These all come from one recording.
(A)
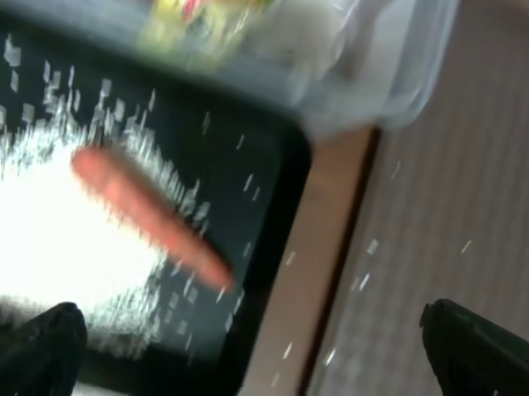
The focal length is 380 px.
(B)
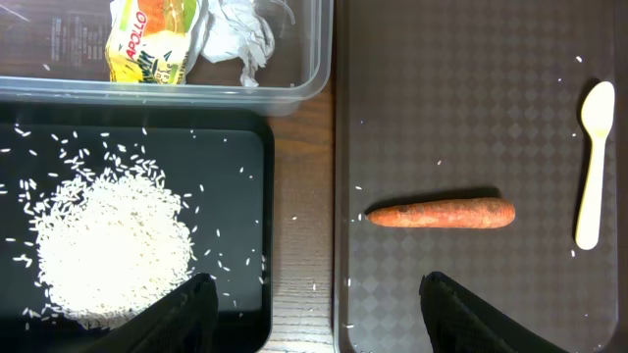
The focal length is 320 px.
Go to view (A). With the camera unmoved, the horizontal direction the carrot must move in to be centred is right.
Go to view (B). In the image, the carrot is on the right.
